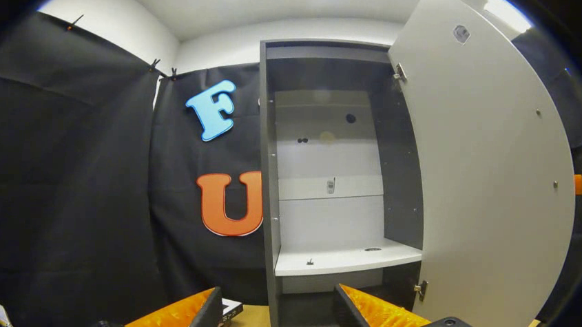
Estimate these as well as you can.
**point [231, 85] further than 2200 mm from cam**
Nope.

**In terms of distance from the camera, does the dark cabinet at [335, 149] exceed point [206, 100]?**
Nope.

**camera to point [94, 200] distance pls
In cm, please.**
56.1 cm.

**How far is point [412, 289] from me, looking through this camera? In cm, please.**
38.0 cm.

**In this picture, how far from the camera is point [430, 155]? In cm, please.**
39.6 cm.

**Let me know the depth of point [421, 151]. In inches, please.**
16.9 in.

